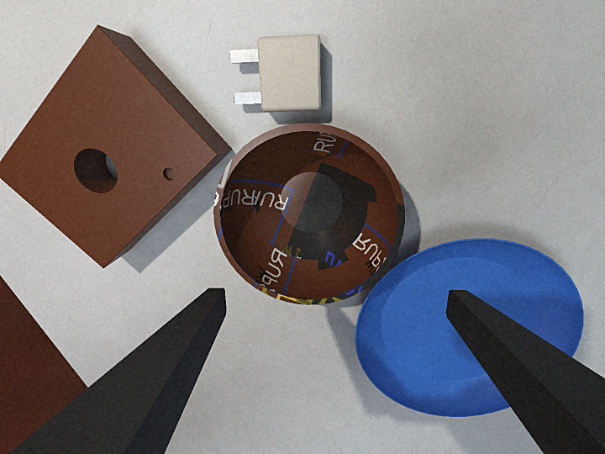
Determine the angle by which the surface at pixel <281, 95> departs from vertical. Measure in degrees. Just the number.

90

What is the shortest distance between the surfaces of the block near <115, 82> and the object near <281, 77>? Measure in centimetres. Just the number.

2.3

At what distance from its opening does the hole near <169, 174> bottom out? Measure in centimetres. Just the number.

0.3

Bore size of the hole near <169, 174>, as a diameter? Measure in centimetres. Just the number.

0.8

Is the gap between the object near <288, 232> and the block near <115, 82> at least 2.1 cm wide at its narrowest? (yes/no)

No.

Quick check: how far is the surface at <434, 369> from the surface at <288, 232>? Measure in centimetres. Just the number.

16.3

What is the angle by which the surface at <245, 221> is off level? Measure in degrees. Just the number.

54

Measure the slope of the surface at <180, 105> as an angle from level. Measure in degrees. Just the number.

90

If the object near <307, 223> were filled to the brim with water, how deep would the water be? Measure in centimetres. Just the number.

4.1

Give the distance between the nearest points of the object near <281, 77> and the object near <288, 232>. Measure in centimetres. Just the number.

1.4

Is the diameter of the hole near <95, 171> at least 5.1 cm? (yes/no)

No.

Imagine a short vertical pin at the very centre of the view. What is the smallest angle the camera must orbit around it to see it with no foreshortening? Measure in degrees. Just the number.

69

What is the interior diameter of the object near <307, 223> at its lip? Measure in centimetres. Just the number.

9.8

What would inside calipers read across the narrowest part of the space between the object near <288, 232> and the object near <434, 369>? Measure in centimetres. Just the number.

1.9

